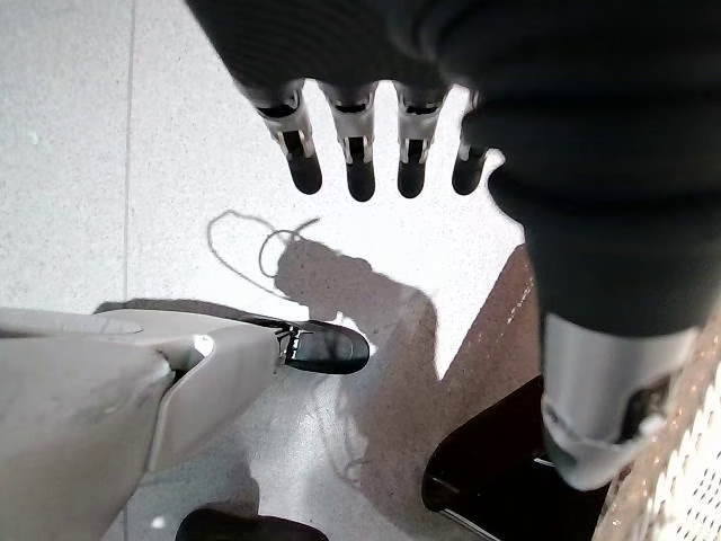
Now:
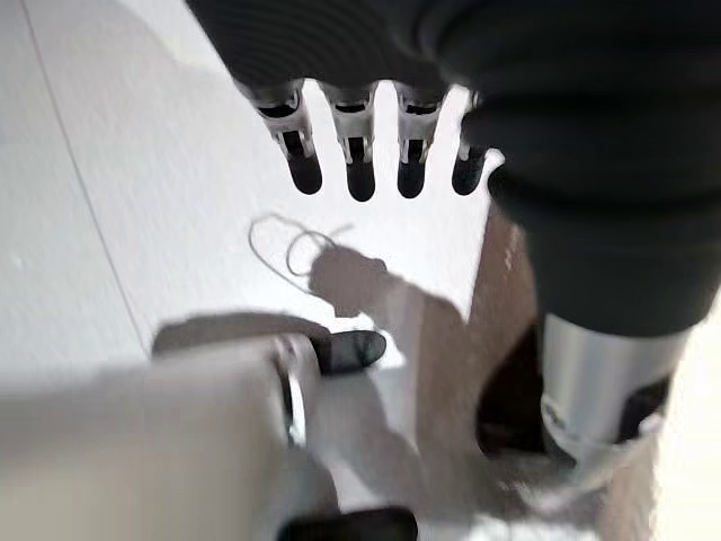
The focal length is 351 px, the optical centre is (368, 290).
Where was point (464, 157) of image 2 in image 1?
on the gripper
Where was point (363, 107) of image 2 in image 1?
on the gripper
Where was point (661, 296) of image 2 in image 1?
on the gripper
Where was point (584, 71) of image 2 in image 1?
on the gripper
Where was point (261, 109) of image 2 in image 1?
on the gripper
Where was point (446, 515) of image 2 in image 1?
out of view
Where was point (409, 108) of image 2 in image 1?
on the gripper
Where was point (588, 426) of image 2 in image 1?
on the gripper
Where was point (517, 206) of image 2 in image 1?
on the gripper
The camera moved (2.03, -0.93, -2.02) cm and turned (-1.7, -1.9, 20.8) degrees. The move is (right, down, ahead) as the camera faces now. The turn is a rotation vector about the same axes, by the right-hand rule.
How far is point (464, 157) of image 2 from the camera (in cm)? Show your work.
Same point in image 1: it moves with the camera, so can't triangulate
Depth by eye ≈ 15.8 cm
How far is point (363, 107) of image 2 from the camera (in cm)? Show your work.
Same point in image 1: it moves with the camera, so can't triangulate
Depth by eye ≈ 14.1 cm
